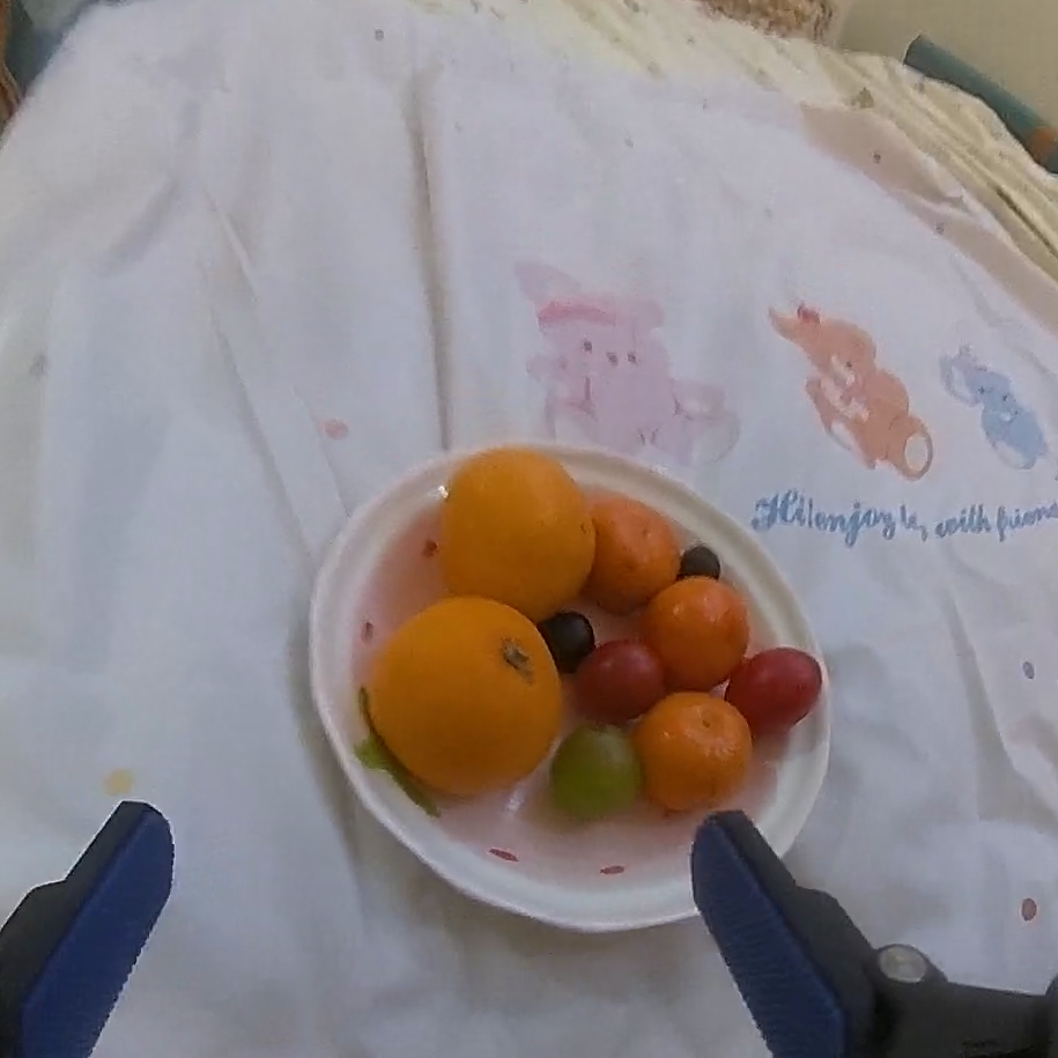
The green grape is approximately 1.2 inches in width.
Judging by eye, the green grape is 8.8 inches from the camera.
